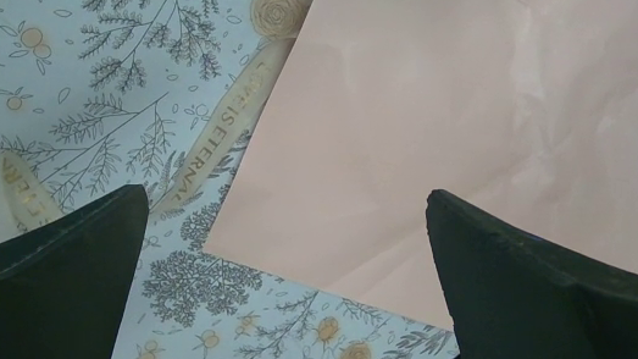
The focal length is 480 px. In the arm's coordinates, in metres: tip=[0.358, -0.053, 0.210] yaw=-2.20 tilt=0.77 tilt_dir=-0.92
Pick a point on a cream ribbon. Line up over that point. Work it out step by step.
Cream ribbon: pixel (7, 203)
Where the gripper would land: (215, 128)
Offset right in the image ≈ -0.127 m
Offset up in the image ≈ -0.040 m
Image right, in the arm's axes = (cos(yaw), sin(yaw)) = (cos(-2.20), sin(-2.20)) = (-0.589, -0.808)
Image up, in the arm's axes = (-sin(yaw), cos(yaw)) = (0.808, -0.589)
Move = offset right · image right + offset up · image up = -0.127 · (-0.589, -0.808) + (-0.040) · (0.808, -0.589) = (0.042, 0.126) m
New position = tip + move = (0.358, -0.053) + (0.042, 0.126) = (0.400, 0.073) m
Length of the move = √(0.042² + 0.126²) = 0.133 m
Lined up to begin with (within 0.02 m)? 0.133 ≥ 0.02, so no
